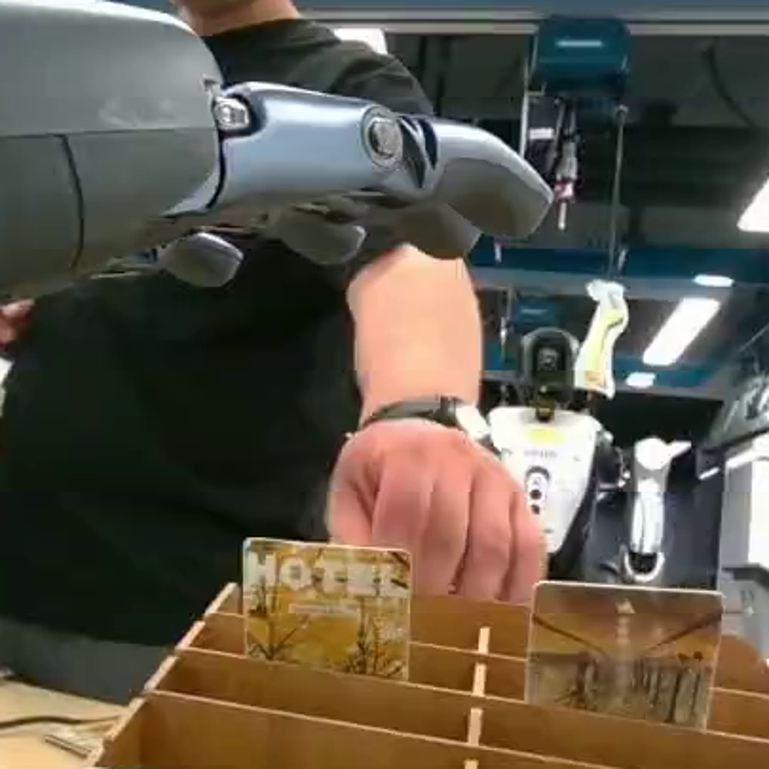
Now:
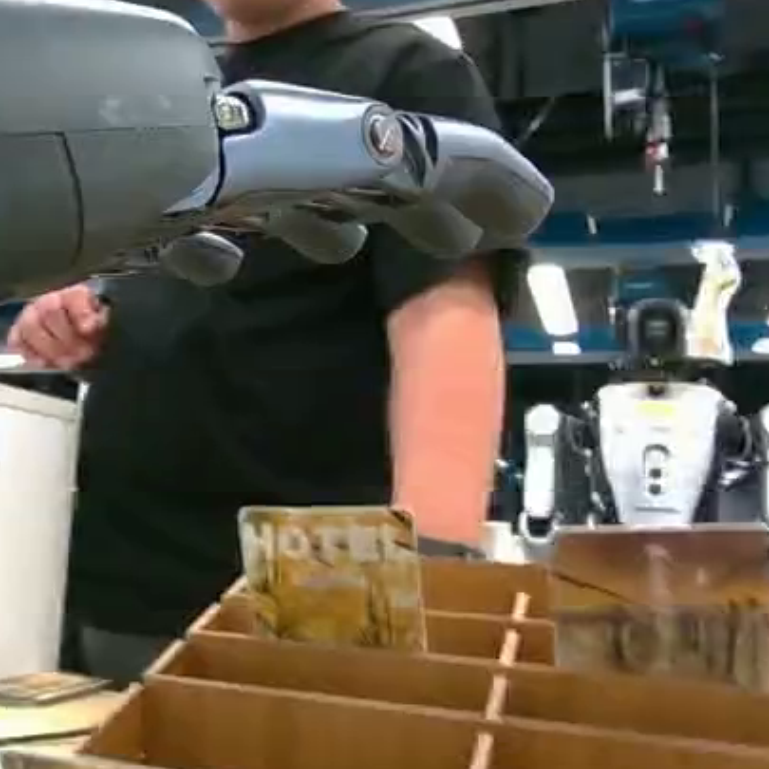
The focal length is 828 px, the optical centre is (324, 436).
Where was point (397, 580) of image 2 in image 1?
[389, 613]
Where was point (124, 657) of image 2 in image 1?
[25, 648]
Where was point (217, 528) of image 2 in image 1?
[144, 529]
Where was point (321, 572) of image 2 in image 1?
[318, 602]
